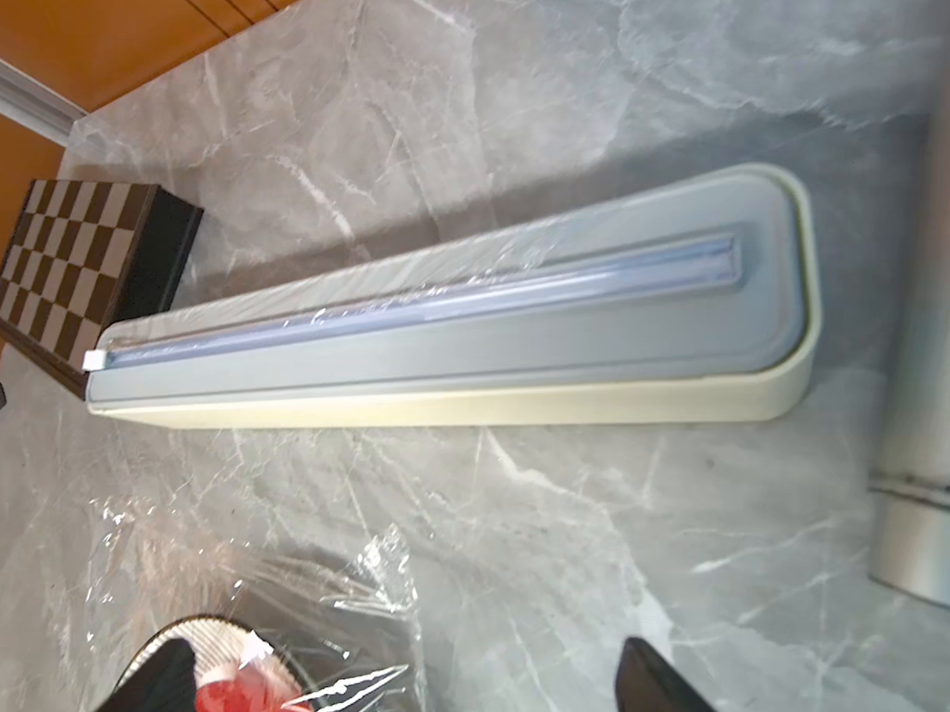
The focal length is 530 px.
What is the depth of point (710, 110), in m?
0.204
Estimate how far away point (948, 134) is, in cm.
14.0
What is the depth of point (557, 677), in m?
0.189
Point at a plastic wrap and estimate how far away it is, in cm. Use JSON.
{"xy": [295, 620], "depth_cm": 26.6}
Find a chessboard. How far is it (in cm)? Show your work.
Location: (98, 252)
Edges: (52, 375), (123, 183)
Size in pixels = sqrt((123 - 52)^2 + (375 - 183)^2) = 205 px
True size: about 15.8 cm
Depth = focal length * true size / size in pixels = 530 * 15.8 / 205 = 40.8 cm
